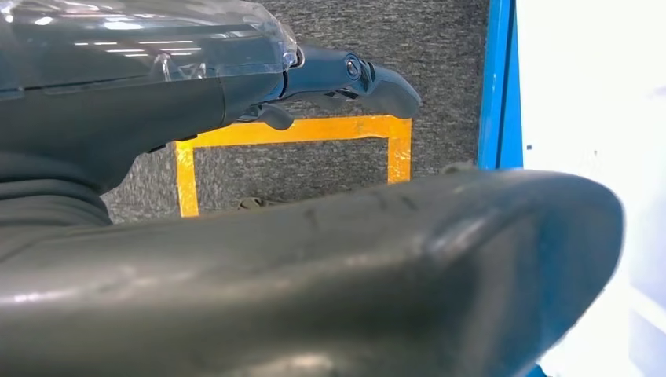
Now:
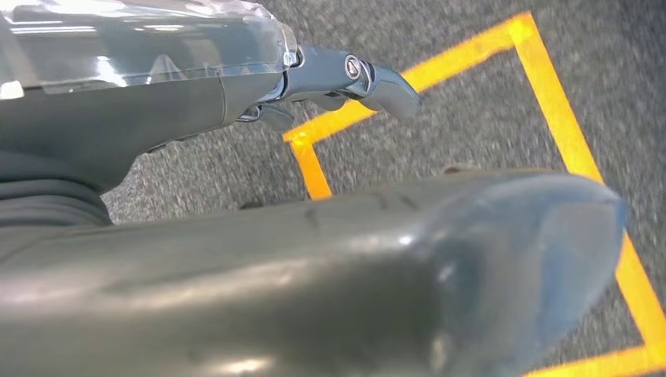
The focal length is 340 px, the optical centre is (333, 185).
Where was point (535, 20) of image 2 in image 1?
out of view
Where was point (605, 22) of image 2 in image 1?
out of view
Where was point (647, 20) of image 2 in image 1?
out of view
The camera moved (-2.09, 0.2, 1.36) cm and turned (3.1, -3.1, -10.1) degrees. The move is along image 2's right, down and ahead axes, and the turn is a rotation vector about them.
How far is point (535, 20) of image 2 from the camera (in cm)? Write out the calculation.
Match in image 1: out of view, so can't triangulate
Depth ≈ 40.3 cm
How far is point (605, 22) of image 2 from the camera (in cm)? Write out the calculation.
Match in image 1: out of view, so can't triangulate
Depth ≈ 39.1 cm
